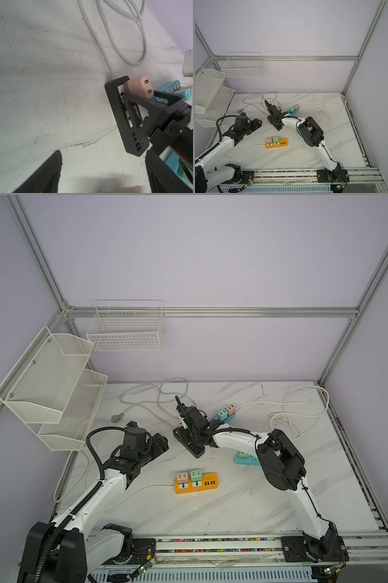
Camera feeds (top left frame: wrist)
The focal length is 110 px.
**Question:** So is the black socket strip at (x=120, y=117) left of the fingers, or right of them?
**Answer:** Right

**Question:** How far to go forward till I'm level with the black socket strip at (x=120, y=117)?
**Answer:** 11.8 cm

